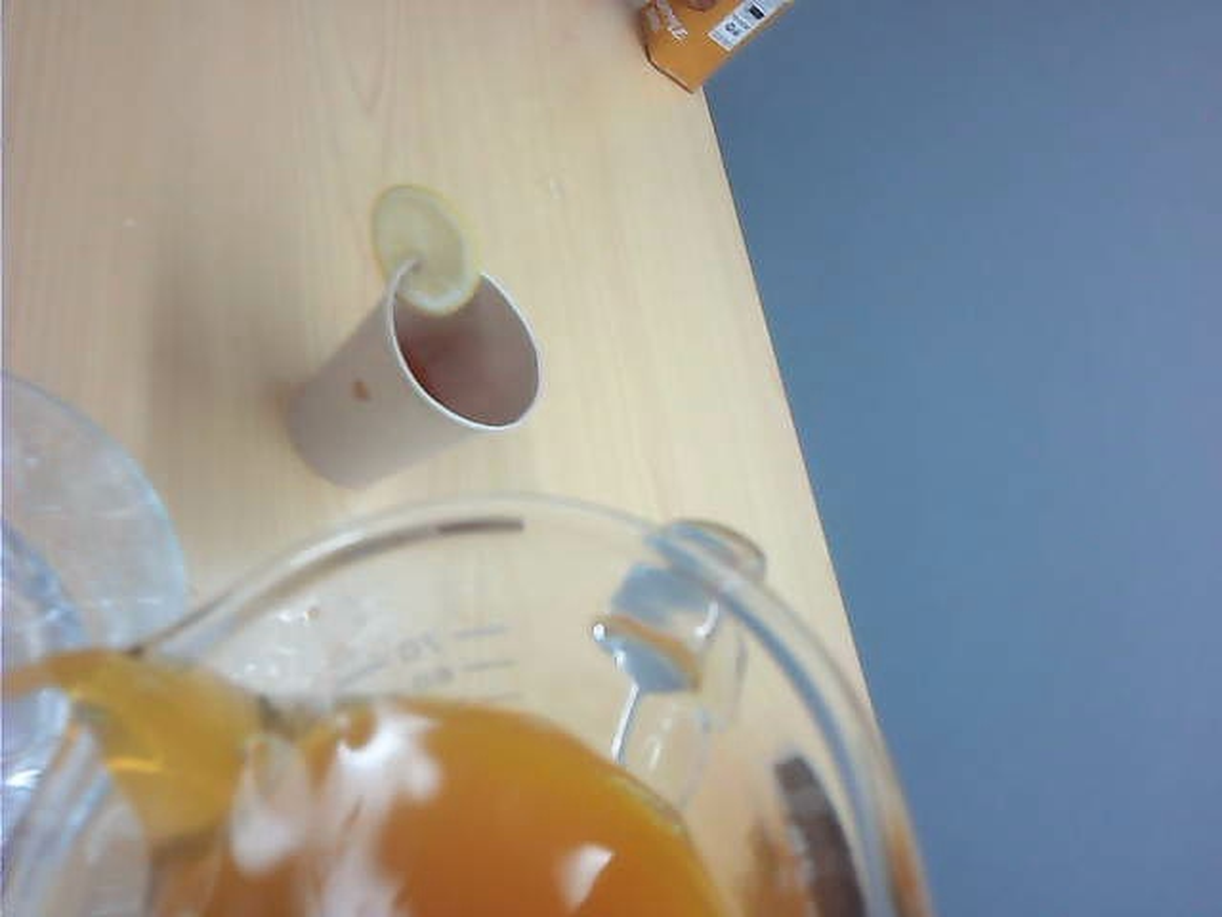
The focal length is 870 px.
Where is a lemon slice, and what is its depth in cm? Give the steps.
Location: (417, 228)
Endpoints: (410, 186), (439, 311)
Span in pixels = √((439 - 410)² + (311 - 186)²) = 128 px
Physical span ≈ 4.7 cm
Distance = focal length × physical span / span in pixels = 870 × 4.7 / 128 = 31.9 cm
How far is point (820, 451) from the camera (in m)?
0.765
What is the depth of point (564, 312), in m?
0.548
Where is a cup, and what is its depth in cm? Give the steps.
Location: (472, 392)
Endpoints: (346, 486), (503, 291)
Span in pixels = √((503 - 346)² + (486 - 291)²) = 250 px
Physical span ≈ 10.8 cm
Distance = focal length × physical span / span in pixels = 870 × 10.8 / 250 = 37.6 cm
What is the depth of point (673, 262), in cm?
67.6
